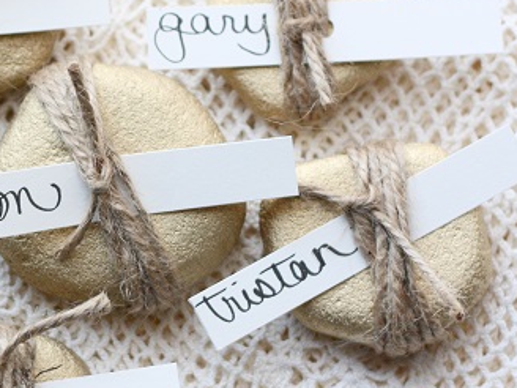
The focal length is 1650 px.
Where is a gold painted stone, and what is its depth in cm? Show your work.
Location: (128, 133)
Endpoints: (49, 294), (182, 85)
Apparent size = √((182 − 49)² + (294 − 85)²) = 248 px
Actual size ≈ 5.1 cm
Distance = focal length × actual size / apparent size = 1650 × 5.1 / 248 = 33.9 cm
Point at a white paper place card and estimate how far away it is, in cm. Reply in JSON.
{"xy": [73, 194], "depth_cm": 33.8}
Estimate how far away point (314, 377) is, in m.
0.354
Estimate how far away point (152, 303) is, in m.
0.345
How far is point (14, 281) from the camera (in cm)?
35.6
